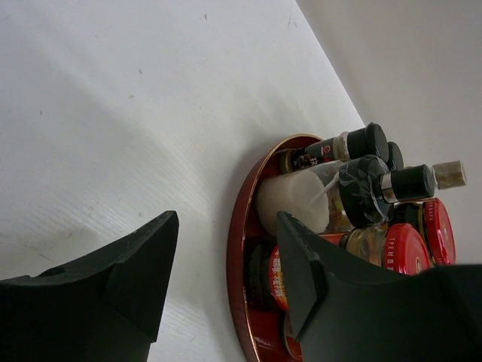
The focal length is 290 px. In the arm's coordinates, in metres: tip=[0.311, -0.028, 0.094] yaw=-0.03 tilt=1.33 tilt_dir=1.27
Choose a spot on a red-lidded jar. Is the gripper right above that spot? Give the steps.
Red-lidded jar: at (427, 216)
Spot straight below the gripper: (142, 235)
Offset right in the picture ≈ 0.193 m
Offset up in the picture ≈ 0.023 m
Picture right, in the arm's axes = (cos(yaw), sin(yaw)) = (cos(-0.03), sin(-0.03)) = (1.000, -0.030)
Picture up, in the arm's axes = (-sin(yaw), cos(yaw)) = (0.030, 1.000)
Move = offset right · picture right + offset up · picture up = 0.193 · (1.000, -0.030) + 0.023 · (0.030, 1.000) = (0.194, 0.017) m
Target = tip + move = (0.311, -0.028) + (0.194, 0.017) = (0.505, -0.011) m
Length of the move = √(0.194² + 0.017²) = 0.195 m
Lined up (within 0.02 m)? 0.195 ≥ 0.02, so no
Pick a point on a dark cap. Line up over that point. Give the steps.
Dark cap: at (365, 141)
Spot straight below the gripper: (142, 235)
Offset right in the picture ≈ 0.149 m
Offset up in the picture ≈ 0.090 m
Picture right, in the arm's axes = (cos(yaw), sin(yaw)) = (cos(-0.03), sin(-0.03)) = (1.000, -0.030)
Picture up, in the arm's axes = (-sin(yaw), cos(yaw)) = (0.030, 1.000)
Move = offset right · picture right + offset up · picture up = 0.149 · (1.000, -0.030) + 0.090 · (0.030, 1.000) = (0.152, 0.086) m
Target = tip + move = (0.311, -0.028) + (0.152, 0.086) = (0.463, 0.058) m
Length of the move = √(0.152² + 0.086²) = 0.175 m
Lined up before moving (within 0.02 m)? 0.175 ≥ 0.02, so no
